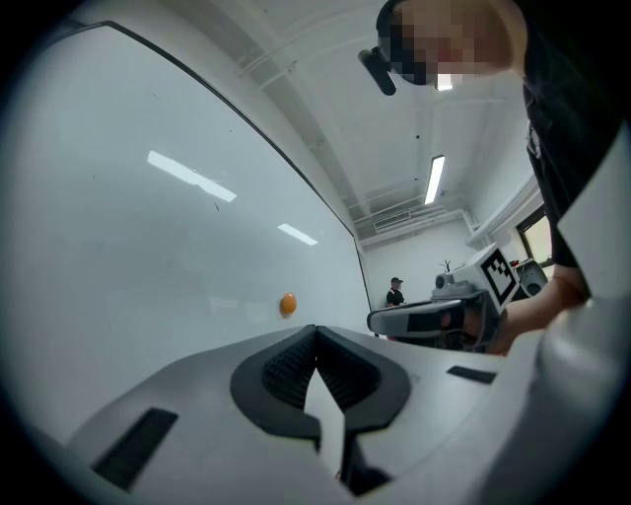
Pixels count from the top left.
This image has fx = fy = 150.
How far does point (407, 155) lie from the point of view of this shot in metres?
2.10
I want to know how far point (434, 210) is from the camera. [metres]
2.96
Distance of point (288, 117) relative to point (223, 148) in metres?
2.08
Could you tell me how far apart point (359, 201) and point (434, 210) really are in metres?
1.90
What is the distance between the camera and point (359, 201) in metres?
3.11
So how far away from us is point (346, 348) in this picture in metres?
0.07
